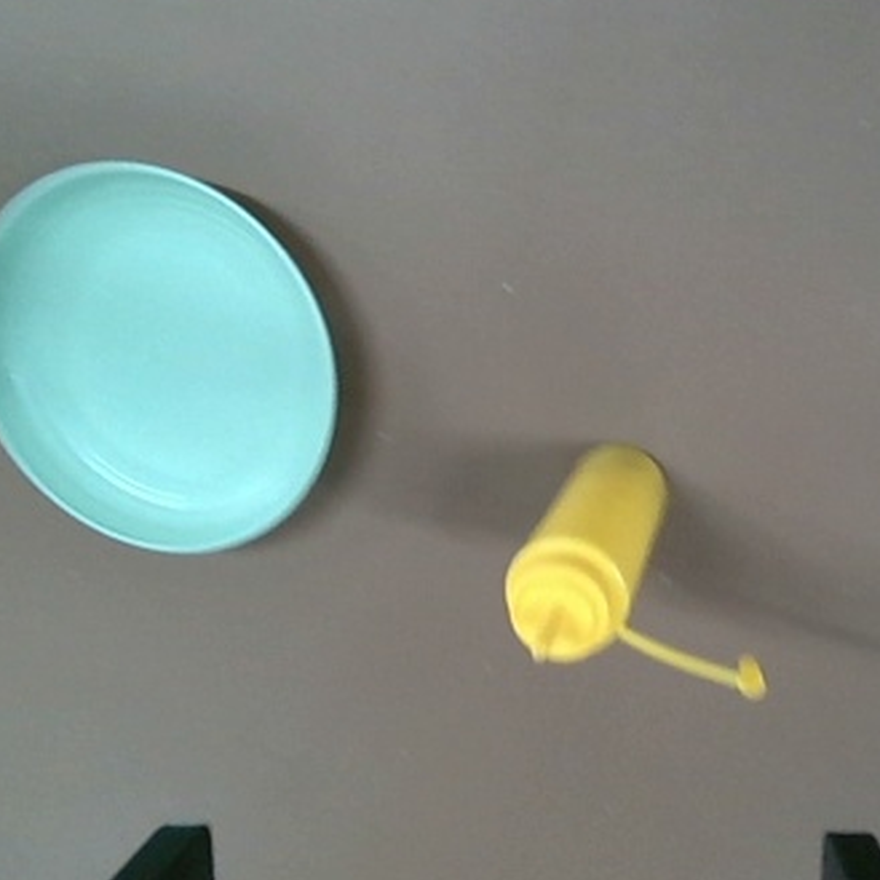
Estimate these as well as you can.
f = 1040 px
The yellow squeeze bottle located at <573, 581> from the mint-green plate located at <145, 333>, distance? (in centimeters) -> 29.4
